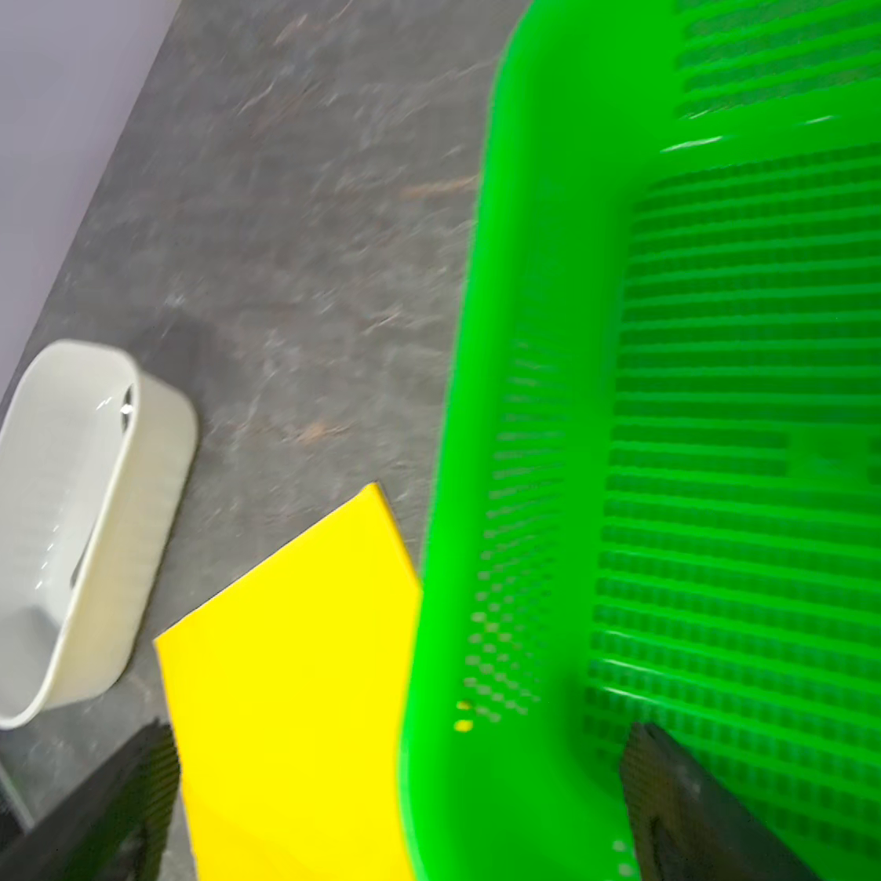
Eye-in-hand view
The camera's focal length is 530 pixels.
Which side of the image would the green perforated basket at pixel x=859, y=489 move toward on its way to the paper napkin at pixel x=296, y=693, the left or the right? Left
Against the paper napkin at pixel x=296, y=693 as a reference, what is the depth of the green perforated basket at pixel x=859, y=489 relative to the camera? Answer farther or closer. Closer
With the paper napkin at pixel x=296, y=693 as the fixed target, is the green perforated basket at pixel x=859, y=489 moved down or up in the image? Down
